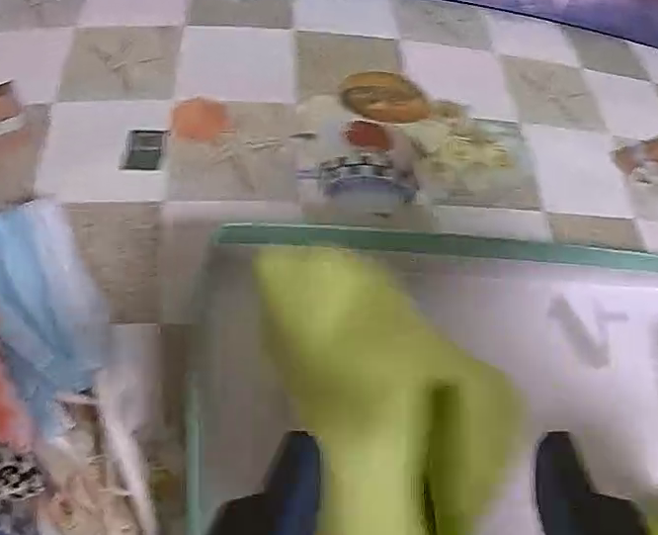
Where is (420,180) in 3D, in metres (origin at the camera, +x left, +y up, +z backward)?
(-0.047, 0.046, -0.315)

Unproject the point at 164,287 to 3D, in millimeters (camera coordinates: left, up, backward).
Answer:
(74, -8, -264)

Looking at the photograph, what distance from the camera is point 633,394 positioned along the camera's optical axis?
27.5 cm

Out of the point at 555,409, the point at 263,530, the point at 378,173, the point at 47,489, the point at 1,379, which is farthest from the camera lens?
the point at 378,173

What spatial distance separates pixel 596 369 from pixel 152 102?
0.884 ft

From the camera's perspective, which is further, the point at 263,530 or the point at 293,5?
the point at 293,5

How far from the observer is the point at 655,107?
1.274ft

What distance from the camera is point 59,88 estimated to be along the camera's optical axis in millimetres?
304

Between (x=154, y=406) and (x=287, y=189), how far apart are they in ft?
0.405

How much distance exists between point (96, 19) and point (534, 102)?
281 millimetres

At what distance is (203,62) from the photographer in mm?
327

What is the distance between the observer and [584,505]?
8.6 centimetres

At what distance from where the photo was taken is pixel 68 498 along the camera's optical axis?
0.704 feet

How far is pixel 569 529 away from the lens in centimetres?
8.5

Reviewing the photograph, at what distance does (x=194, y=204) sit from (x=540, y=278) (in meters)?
0.176

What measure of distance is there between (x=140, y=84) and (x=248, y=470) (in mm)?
210

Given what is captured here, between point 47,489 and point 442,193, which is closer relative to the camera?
point 47,489

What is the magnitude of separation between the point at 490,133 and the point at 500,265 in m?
0.096

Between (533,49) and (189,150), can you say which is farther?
(533,49)

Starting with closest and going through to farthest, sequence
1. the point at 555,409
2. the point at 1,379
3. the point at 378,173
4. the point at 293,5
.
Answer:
the point at 1,379, the point at 555,409, the point at 378,173, the point at 293,5

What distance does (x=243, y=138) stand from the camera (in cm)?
30.7

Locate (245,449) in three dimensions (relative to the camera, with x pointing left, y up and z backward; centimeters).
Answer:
(3.5, -7.2, -23.3)

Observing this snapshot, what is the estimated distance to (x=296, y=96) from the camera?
0.327 m
